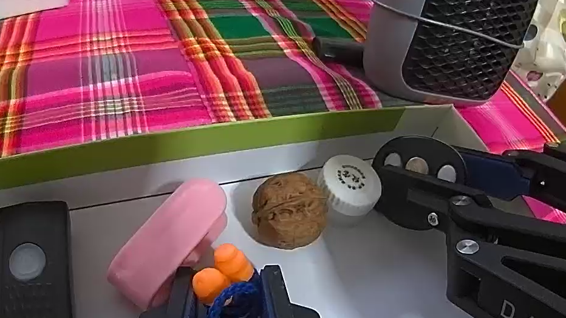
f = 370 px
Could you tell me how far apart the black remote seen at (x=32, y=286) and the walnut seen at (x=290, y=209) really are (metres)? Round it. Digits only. 0.09
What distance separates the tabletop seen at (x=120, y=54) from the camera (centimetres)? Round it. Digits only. 21
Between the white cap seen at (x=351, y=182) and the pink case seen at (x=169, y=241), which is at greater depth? white cap
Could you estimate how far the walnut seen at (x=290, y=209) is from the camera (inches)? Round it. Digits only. 5
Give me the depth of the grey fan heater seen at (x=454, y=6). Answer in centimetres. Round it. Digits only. 16
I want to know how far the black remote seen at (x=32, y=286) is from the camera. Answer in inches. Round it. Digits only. 4
